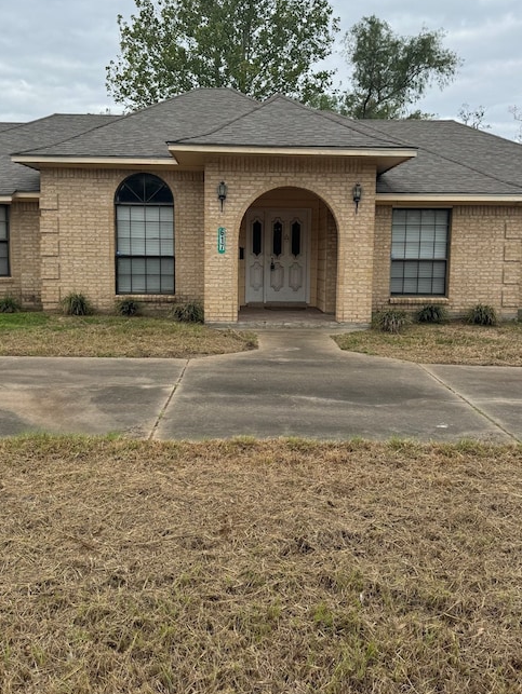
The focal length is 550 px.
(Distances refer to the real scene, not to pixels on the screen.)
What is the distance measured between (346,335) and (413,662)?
330 inches

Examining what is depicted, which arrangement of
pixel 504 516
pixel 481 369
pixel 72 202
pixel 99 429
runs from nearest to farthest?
pixel 504 516
pixel 99 429
pixel 481 369
pixel 72 202

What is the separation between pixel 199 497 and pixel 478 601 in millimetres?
1729

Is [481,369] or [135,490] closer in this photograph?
[135,490]

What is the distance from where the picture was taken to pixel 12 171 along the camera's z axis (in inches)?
528

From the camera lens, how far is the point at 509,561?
304cm

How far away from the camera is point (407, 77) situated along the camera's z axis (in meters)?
30.7

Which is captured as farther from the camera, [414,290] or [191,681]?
[414,290]

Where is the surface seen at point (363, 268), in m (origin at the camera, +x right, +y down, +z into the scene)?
(2.06, -1.60, 11.08)

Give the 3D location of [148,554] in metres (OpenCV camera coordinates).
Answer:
(-0.59, 1.09, 3.01)

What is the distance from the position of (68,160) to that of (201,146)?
3.20 meters

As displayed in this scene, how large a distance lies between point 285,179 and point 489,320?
541cm

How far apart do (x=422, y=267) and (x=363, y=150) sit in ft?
12.2

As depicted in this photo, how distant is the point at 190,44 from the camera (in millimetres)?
26702

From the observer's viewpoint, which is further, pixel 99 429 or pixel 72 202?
pixel 72 202

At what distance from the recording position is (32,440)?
15.0 ft

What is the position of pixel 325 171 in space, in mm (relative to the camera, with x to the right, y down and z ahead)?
(1265, -3451, 10631)

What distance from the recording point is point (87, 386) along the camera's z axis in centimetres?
641

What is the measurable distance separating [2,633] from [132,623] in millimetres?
538

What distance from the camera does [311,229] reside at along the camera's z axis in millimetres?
13654

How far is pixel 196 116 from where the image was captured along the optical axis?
13.5 metres

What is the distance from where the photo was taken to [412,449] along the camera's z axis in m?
4.60

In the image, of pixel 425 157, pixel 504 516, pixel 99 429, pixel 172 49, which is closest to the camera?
pixel 504 516
